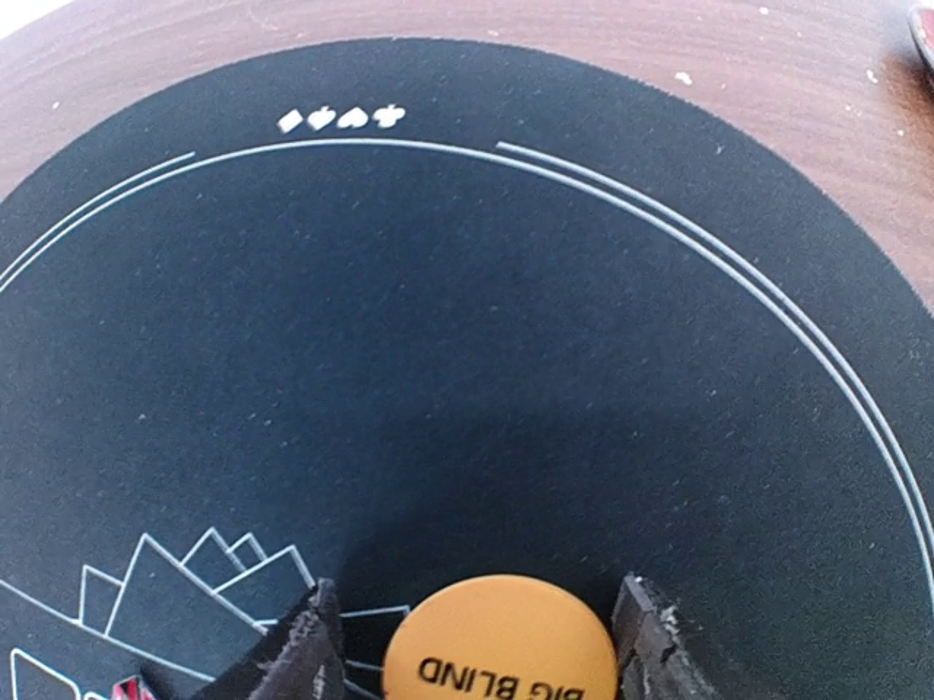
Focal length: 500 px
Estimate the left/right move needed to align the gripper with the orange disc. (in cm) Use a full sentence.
Lining my fingers up with the orange disc takes a sideways move of 0.4 cm right.
